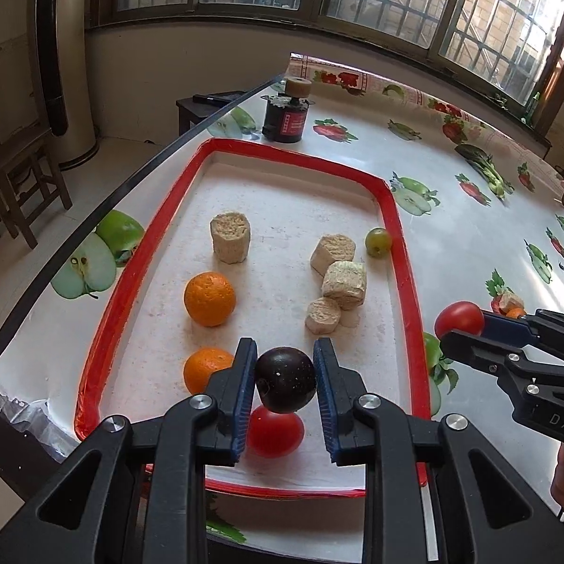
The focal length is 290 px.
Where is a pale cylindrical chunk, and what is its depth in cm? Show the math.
Location: (231, 229)
Opposite edges: (227, 212), (235, 263)
Span in the image = √((235 − 227)² + (263 − 212)²) = 52 px
Actual span ≈ 3.9 cm
Distance from the camera = focal length × actual span ÷ span in the image = 290 × 3.9 ÷ 52 = 21.8 cm
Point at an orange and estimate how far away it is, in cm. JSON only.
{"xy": [208, 361], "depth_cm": 14.8}
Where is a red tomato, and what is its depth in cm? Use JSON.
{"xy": [464, 316], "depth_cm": 15.4}
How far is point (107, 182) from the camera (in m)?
1.394
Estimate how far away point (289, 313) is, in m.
0.212
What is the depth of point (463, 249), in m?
0.311
